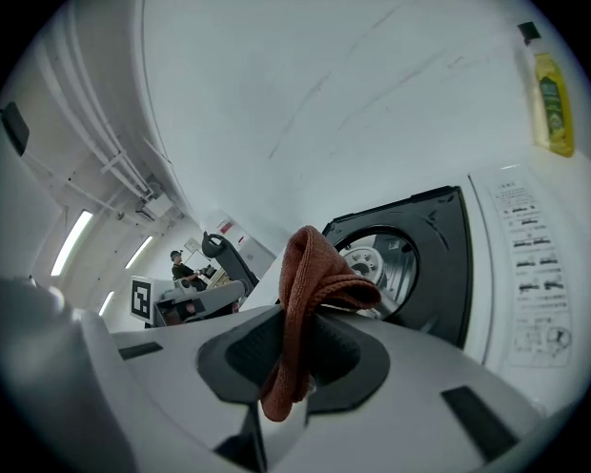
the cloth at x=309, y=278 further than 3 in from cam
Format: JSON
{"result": true}
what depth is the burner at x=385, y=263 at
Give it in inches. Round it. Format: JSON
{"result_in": 5}
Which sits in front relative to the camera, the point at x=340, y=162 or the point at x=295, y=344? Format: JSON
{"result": "point at x=295, y=344"}
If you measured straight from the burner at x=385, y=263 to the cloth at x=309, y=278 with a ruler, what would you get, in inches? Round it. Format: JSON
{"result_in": 4}
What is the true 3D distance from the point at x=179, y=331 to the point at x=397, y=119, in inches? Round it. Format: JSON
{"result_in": 16}
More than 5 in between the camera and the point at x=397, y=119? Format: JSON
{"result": true}
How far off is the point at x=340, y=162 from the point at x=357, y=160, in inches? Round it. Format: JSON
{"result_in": 2}
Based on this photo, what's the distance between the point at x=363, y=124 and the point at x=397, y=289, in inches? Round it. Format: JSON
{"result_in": 13}
